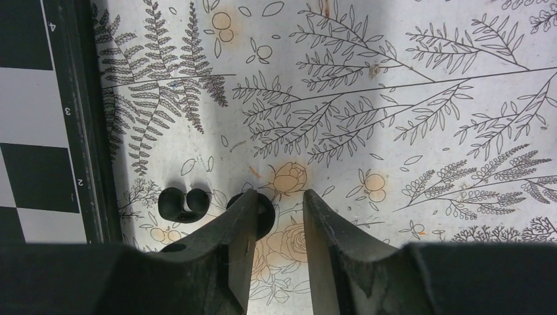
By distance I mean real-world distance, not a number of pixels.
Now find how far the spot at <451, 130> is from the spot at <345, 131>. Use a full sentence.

The spot at <345, 131> and the spot at <451, 130> sit about 51 millimeters from each other.

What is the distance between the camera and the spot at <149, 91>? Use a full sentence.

In this image, the depth of the spot at <149, 91> is roughly 144 millimeters.

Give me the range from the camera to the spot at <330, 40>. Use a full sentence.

In camera coordinates, the spot at <330, 40> has a depth of 130 millimeters.

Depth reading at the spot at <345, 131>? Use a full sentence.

The spot at <345, 131> has a depth from the camera of 141 millimeters.

